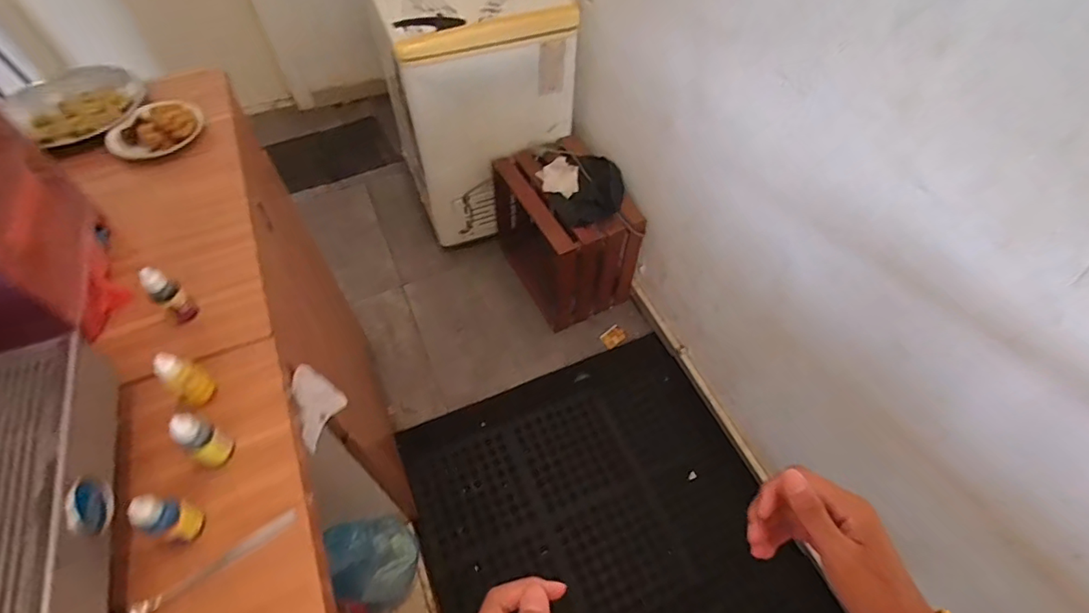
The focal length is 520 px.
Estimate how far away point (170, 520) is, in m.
0.46
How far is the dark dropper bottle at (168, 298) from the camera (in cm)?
59.7
